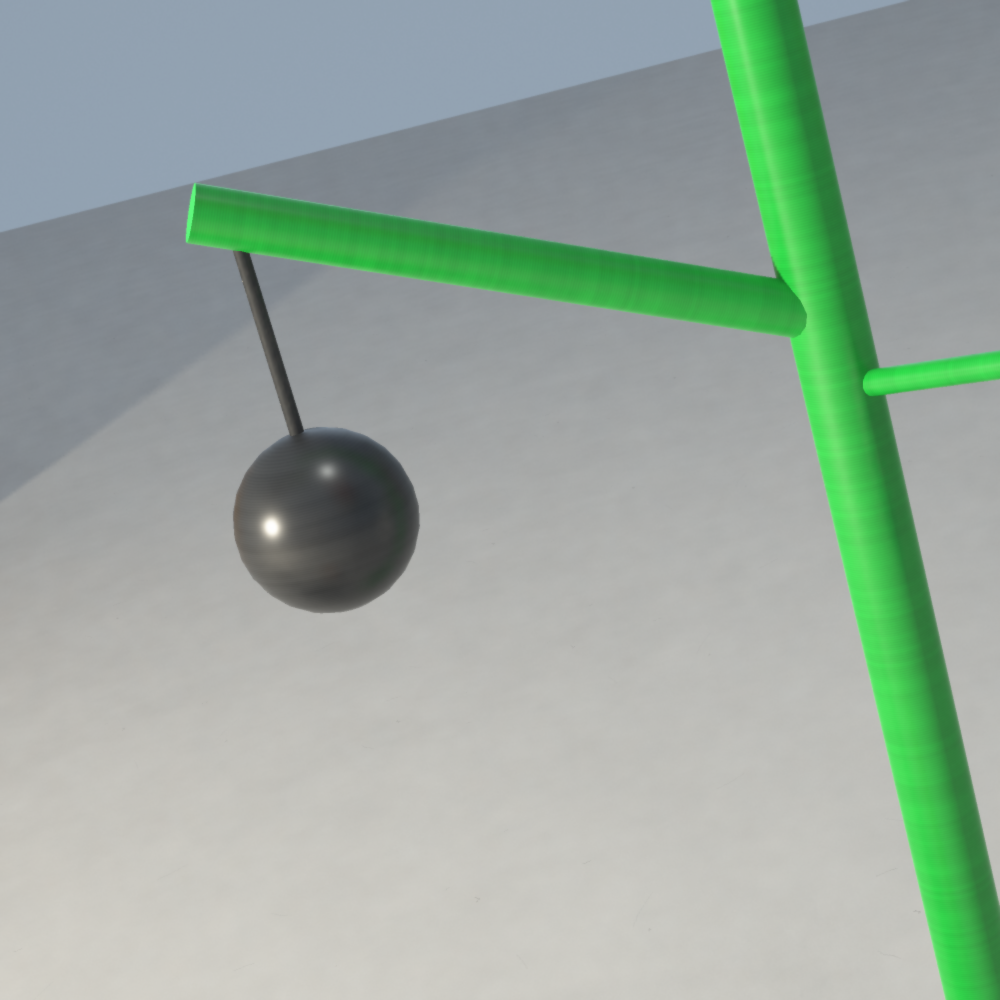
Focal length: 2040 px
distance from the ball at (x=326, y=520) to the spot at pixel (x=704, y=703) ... 707 mm
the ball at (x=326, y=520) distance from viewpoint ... 449 mm
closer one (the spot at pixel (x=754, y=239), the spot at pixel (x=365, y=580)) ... The spot at pixel (x=365, y=580)
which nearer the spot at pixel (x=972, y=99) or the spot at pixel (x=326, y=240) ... The spot at pixel (x=326, y=240)
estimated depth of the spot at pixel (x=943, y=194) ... 2312 mm
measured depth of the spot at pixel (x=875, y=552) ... 493 mm
